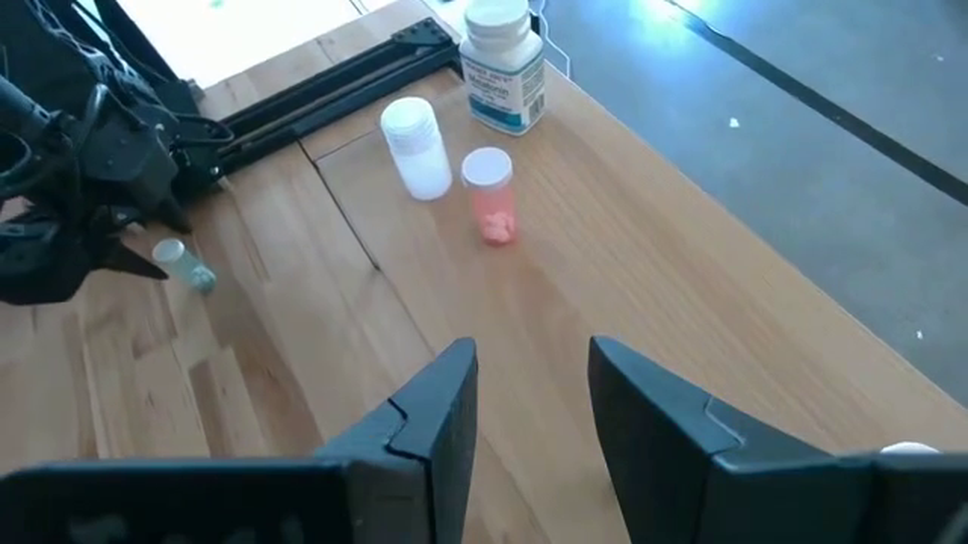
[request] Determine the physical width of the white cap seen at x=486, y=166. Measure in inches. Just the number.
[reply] 1.0
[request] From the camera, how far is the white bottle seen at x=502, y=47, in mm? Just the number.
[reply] 299
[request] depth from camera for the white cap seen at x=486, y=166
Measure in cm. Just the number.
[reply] 26.0
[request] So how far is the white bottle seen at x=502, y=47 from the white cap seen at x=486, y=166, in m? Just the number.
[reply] 0.091
